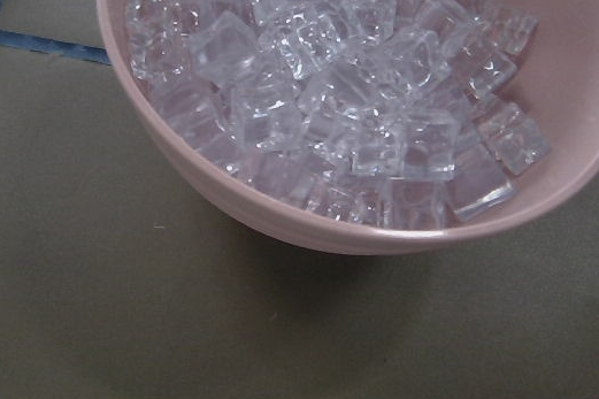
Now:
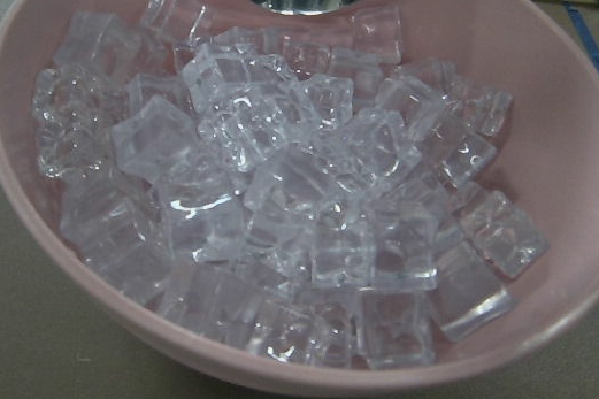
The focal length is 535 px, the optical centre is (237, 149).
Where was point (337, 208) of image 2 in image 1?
[375, 113]
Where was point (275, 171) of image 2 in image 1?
[326, 80]
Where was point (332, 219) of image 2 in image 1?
[373, 121]
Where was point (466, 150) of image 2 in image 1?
[490, 67]
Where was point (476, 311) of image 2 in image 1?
[483, 199]
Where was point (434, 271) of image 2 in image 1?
[452, 167]
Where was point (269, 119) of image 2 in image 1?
[324, 34]
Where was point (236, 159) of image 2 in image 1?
[293, 68]
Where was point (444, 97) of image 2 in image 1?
[476, 18]
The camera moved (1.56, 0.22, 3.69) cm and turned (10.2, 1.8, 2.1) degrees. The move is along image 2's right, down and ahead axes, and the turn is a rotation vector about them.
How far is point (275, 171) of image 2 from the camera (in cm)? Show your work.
Same point in image 1: (326, 80)
Lens distortion: small
Corrected for the turn = (326, 80) rotated by (-10.2, -1.8, -2.1) degrees = (307, 173)
Parallax in x = 307 - 275 = 32 px
Pixels from centre = 307 - 237 = 70 px
Depth = (focal length * move right - pixels from centre * move ahead) / parallax = (535 * 1.56 - 70 * 3.69) / 32 = (834.6 - 258.3) / 32 = 576.3 / 32 = 18.0 cm
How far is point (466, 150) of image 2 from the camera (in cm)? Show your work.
Same point in image 1: (490, 67)
Lens distortion: small
Corrected for the turn = (490, 67) rotated by (-10.2, -1.8, -2.1) degrees = (465, 155)
Parallax in y = 155 - 150 = 5 px, too small to triangulate
Depth ~ 20.7 cm
